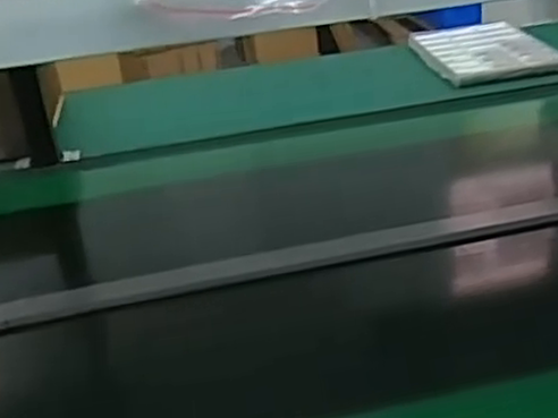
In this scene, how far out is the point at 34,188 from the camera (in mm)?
1440

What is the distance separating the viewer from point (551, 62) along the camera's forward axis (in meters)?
1.537

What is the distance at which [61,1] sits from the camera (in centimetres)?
43.9

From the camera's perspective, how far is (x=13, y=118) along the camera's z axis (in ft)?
4.654

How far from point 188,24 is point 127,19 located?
1.30 inches

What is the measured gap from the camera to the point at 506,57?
1598mm

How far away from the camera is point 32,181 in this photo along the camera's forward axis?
4.708 feet

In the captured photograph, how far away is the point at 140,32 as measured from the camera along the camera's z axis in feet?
1.491

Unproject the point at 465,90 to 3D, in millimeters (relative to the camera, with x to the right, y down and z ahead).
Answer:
(354, -225, 1518)

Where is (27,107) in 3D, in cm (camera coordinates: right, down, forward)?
(-40.7, -16.8, 136.1)

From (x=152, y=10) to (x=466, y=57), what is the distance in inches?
51.27

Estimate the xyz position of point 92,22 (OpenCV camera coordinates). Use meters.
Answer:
(-0.102, -0.103, 0.450)

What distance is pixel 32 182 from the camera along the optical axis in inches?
56.54

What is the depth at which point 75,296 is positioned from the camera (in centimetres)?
145.8
